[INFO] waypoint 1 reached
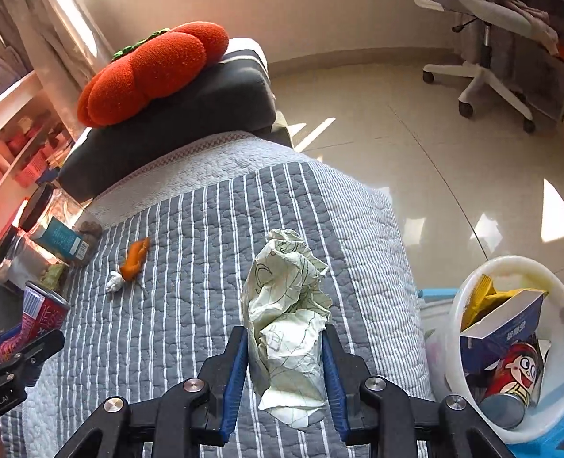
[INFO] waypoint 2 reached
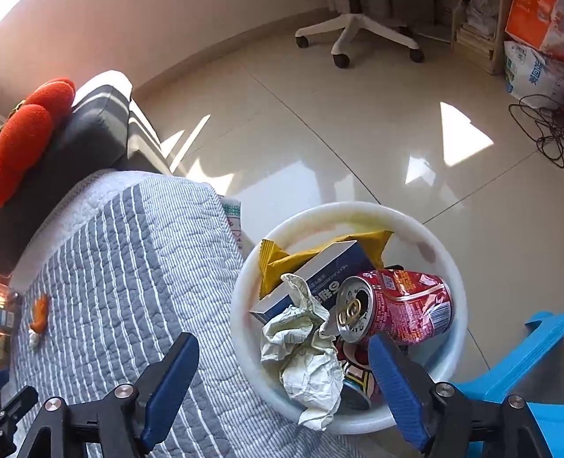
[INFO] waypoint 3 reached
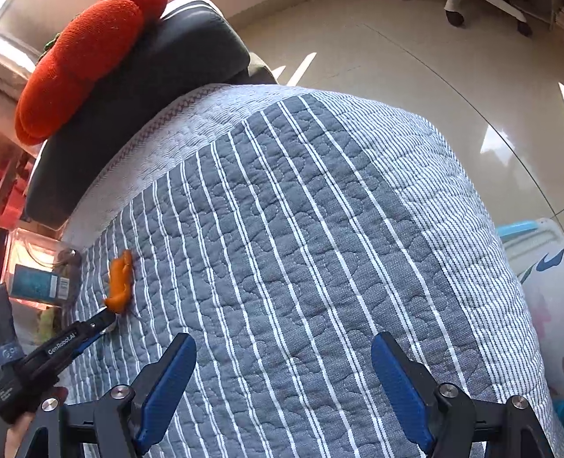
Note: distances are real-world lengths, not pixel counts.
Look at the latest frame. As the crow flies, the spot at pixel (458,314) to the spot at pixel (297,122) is 22 cm.
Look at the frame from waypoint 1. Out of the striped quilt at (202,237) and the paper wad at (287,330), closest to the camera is the paper wad.
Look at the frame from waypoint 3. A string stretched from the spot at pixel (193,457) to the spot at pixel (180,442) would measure 2 cm.
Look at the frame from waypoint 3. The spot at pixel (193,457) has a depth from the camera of 17 cm.
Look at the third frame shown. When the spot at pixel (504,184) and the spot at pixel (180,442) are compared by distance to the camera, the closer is the spot at pixel (180,442).
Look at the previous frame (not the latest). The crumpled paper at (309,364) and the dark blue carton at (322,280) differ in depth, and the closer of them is the crumpled paper.
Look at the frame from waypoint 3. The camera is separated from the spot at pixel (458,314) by 14 cm.
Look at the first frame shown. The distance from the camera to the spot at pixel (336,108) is 101 cm.
